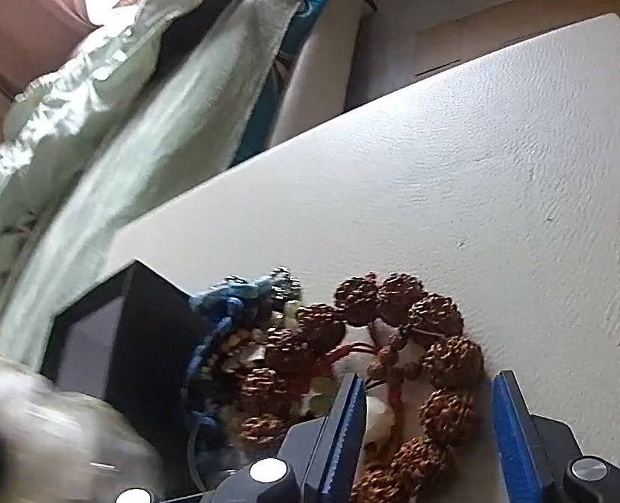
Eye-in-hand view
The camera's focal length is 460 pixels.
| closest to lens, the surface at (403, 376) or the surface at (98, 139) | the surface at (403, 376) |
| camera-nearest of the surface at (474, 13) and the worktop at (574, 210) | the worktop at (574, 210) |
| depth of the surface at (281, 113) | 30.5 inches |
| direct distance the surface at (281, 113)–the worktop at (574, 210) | 26.9 inches |
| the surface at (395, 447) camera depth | 5.5 inches |
